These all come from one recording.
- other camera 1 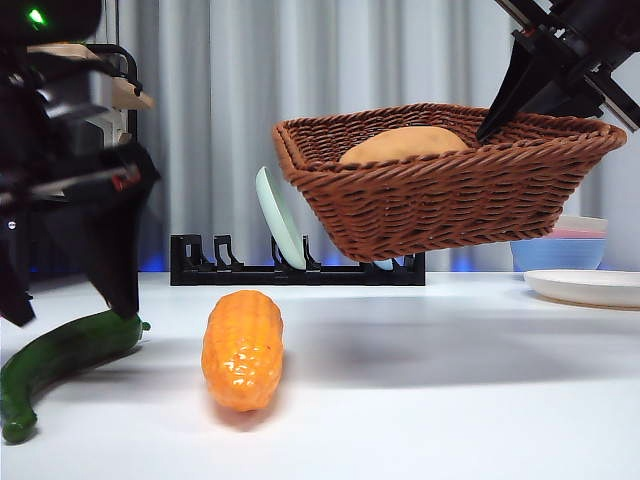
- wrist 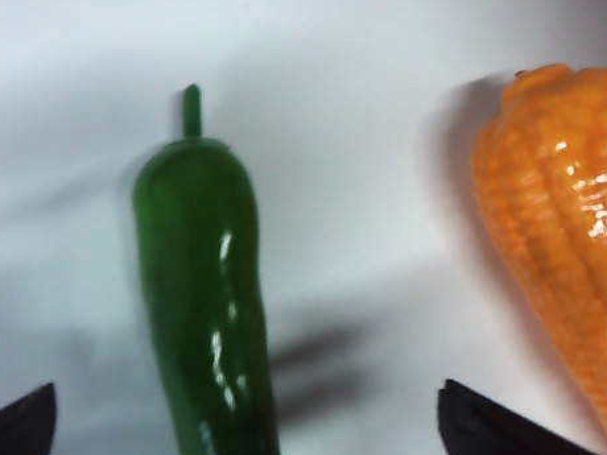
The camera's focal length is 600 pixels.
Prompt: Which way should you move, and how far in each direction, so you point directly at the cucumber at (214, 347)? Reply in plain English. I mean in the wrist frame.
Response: Move 0.8 cm left and 0.7 cm up.

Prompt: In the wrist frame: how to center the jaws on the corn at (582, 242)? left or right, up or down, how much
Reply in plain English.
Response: Shift 8.0 cm right and 3.0 cm up.

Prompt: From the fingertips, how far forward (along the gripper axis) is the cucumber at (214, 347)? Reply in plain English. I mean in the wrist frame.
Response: 1.4 cm more.

